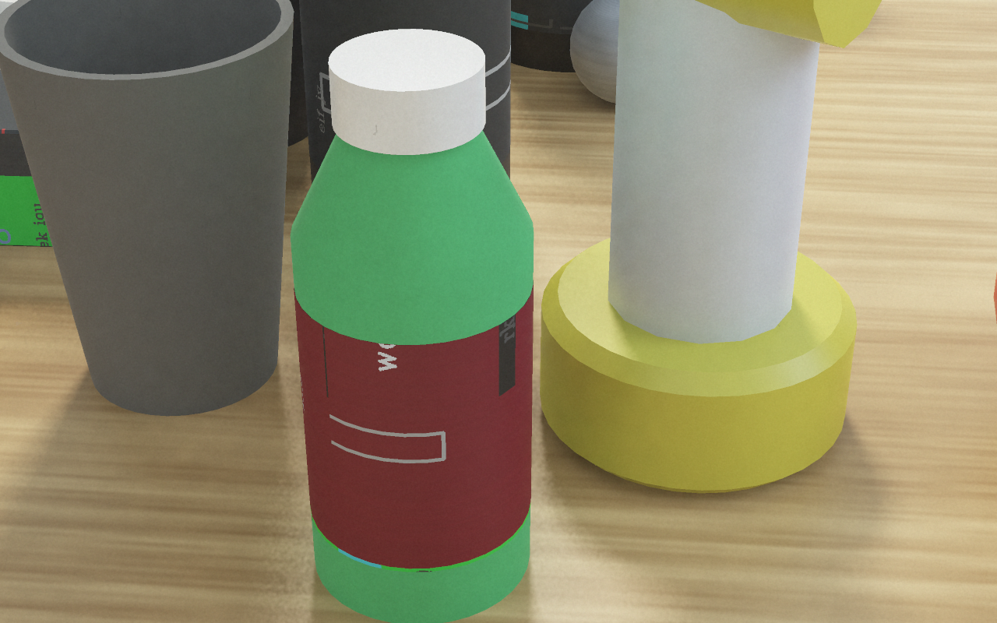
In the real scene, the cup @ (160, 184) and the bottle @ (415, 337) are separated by 9.5 cm, point to point.
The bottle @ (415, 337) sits 32.4 cm from the camera.
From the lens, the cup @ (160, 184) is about 38.6 cm away.
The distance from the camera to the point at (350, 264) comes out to 32.0 cm.
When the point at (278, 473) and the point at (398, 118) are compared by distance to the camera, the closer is the point at (398, 118).
